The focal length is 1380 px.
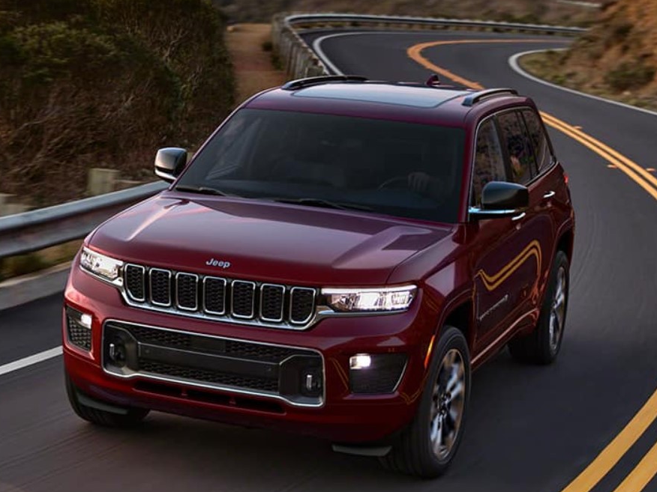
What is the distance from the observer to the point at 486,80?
33.5 m

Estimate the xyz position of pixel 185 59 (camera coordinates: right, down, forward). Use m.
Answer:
(-2.74, -3.59, 26.53)

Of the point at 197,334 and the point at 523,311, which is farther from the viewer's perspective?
the point at 523,311

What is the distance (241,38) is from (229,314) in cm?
4185

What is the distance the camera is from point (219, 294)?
6.12 meters

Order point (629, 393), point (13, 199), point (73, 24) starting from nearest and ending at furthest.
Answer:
point (629, 393)
point (13, 199)
point (73, 24)

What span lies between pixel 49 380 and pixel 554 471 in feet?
9.73

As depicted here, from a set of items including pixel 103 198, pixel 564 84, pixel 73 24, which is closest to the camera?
pixel 103 198

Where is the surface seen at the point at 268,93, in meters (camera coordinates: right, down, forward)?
(-0.35, -0.89, 8.08)

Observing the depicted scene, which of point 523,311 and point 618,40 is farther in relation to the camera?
point 618,40

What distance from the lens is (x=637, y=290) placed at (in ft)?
39.7

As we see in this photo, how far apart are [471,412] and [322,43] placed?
34.8 m

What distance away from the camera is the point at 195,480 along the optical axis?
644 cm

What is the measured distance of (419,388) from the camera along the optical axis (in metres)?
6.29

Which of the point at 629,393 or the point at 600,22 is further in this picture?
the point at 600,22

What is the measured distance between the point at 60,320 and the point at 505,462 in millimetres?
3724

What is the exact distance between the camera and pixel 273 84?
3103 centimetres

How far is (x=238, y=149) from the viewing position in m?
7.70

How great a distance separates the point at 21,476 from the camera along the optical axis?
6.37m

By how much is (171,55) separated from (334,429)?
68.3 ft

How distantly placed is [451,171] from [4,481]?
2824mm

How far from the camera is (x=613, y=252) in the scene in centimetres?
1393

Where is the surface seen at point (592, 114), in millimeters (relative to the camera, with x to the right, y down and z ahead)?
(5237, -2600, 27365)
